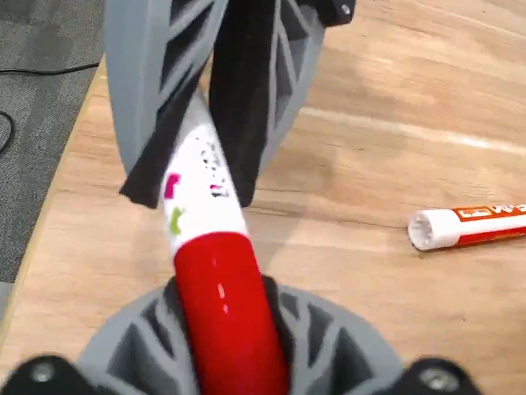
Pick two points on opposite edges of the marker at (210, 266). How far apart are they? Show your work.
Physical size ≈ 1.7 cm
Edges: (175, 274), (255, 257)
Apparent size = √((255 - 175)² + (274 - 257)²) = 82 px
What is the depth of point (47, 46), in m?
1.381
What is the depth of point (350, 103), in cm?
28.9
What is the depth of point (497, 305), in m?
0.211
